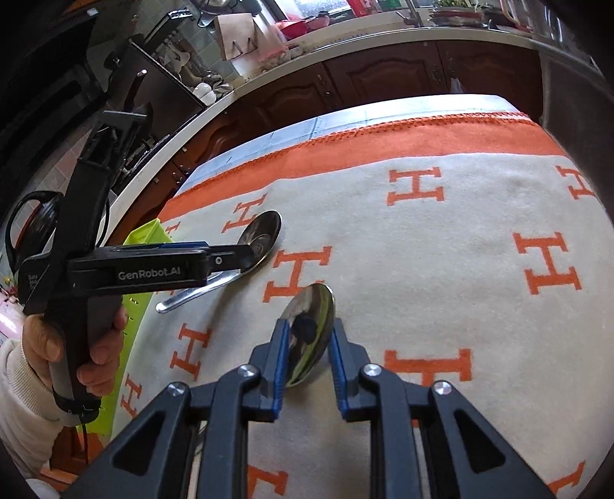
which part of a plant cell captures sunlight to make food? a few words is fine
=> the chloroplasts
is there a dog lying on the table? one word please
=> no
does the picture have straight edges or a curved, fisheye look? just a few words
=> curved, fisheye look
From the camera, how far is the blanket located at (x=441, y=268), in inches? Number only.
=> 4.8
Tell me: the point at (x=250, y=215) or the point at (x=215, y=202), which is nearer the camera?
=> point at (x=250, y=215)
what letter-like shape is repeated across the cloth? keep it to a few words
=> an orange letter h
Quick one: the point at (x=276, y=266) or the point at (x=208, y=402), which is farther out from the camera?
=> point at (x=276, y=266)
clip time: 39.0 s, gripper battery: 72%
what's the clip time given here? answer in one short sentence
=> the clip time is 39.0 s.
